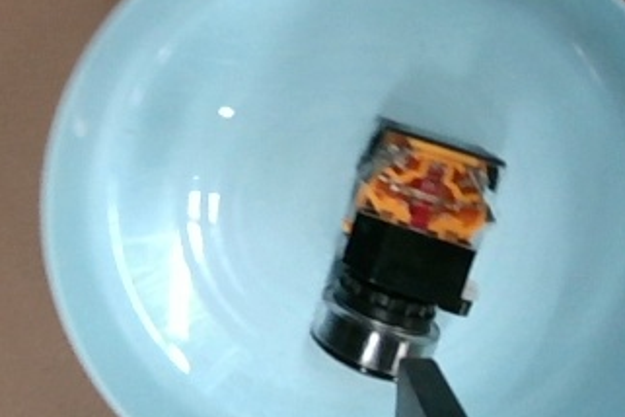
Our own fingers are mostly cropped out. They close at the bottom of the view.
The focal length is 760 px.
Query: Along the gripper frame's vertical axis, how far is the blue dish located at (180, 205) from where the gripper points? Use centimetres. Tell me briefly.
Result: The gripper should go 3cm up.
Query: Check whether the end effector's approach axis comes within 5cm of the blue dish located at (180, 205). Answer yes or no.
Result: yes
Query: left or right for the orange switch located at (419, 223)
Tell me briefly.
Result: My answer: right.
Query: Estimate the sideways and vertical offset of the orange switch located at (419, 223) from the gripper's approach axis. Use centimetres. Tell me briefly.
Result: Move 6cm to the right and 3cm up.
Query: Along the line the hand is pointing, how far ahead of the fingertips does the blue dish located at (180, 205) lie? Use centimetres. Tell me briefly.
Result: I'd say 7cm.
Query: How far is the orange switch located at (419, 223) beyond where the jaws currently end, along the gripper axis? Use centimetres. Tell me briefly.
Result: About 4cm along the axis.
